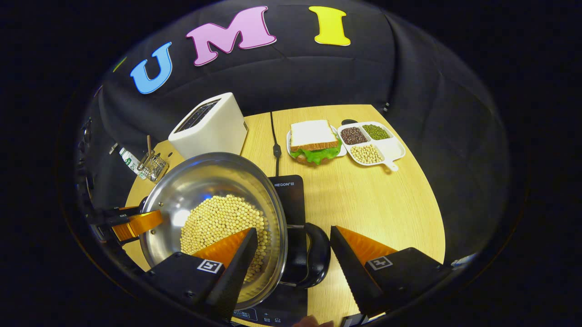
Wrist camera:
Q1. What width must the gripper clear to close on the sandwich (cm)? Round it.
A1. roughly 11 cm

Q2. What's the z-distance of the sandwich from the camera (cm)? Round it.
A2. roughly 30 cm

